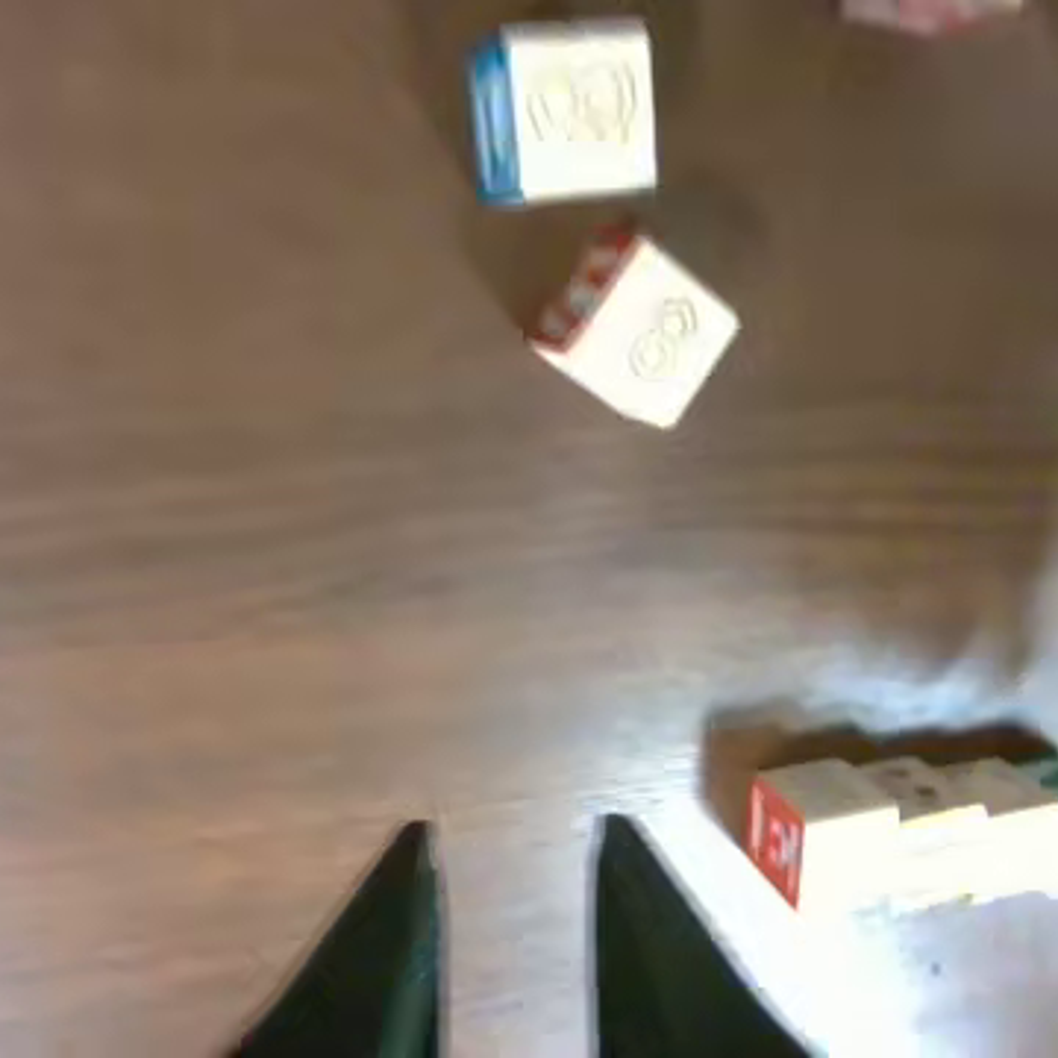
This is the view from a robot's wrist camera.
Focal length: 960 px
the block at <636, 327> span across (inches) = 1.4
